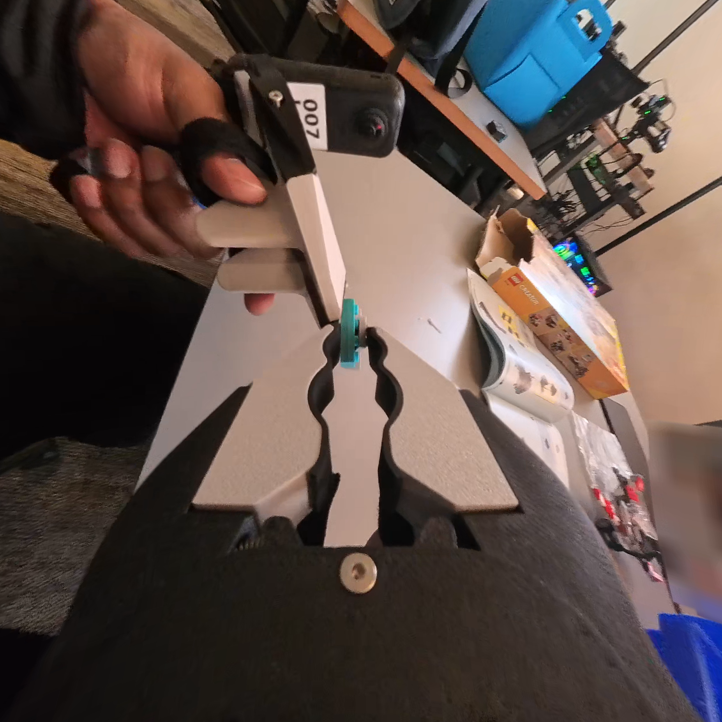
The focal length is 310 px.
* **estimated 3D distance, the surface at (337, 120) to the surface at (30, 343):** 0.278 m.
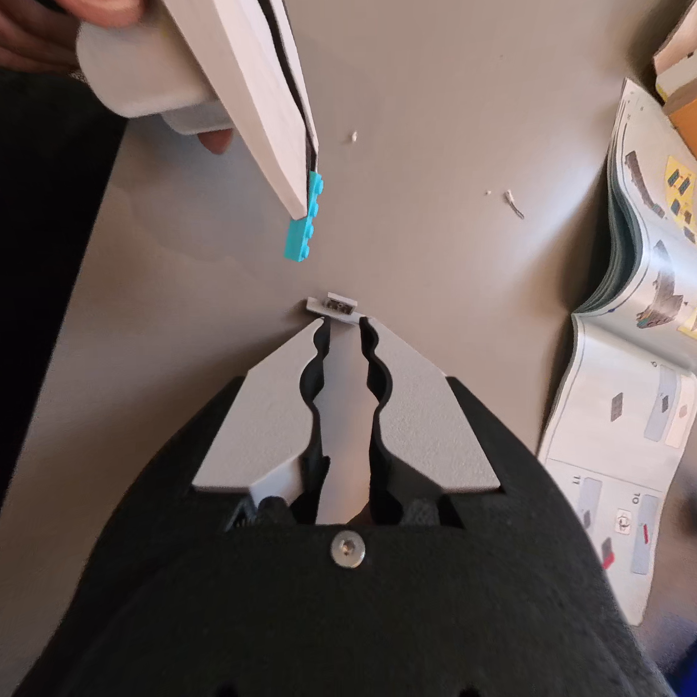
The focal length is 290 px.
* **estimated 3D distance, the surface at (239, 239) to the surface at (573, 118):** 0.246 m.
